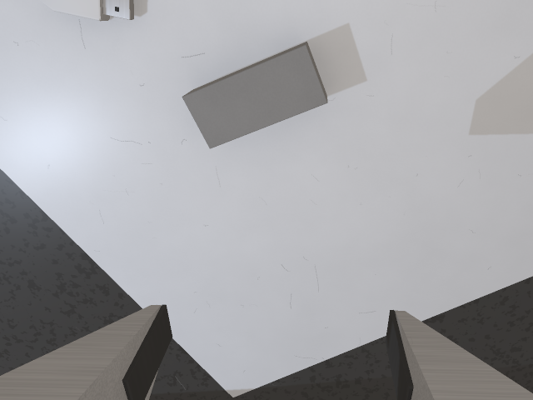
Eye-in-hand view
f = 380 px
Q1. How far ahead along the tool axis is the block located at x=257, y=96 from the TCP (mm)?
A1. Around 89 millimetres forward.

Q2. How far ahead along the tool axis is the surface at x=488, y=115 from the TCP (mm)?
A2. Around 108 millimetres forward.

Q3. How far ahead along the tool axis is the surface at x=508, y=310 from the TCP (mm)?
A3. Around 108 millimetres forward.

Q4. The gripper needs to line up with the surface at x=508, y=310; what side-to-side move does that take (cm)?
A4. I'd say 14.1 centimetres right.

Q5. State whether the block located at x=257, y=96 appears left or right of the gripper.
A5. Left, as far as I can tell.

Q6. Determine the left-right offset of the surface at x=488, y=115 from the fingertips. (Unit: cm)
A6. Probably 10.1 centimetres right.

